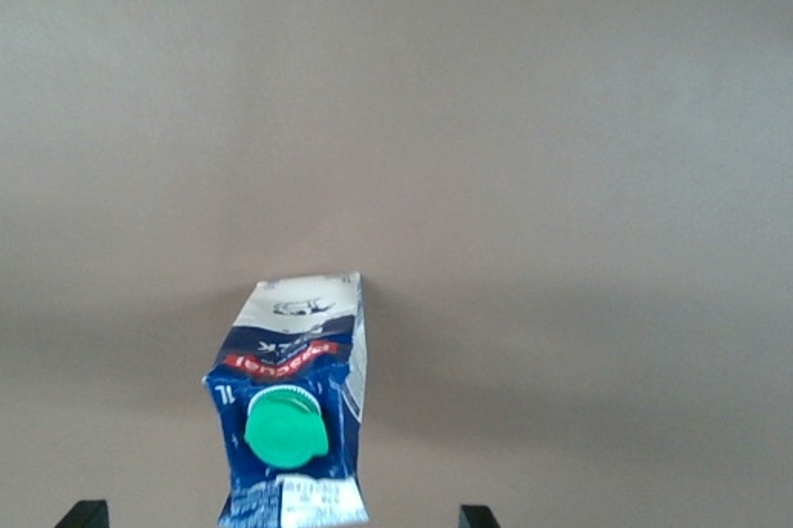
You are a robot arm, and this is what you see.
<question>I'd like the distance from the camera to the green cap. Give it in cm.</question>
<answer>roughly 24.5 centimeters</answer>
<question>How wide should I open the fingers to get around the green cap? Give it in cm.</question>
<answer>roughly 3.3 centimeters</answer>
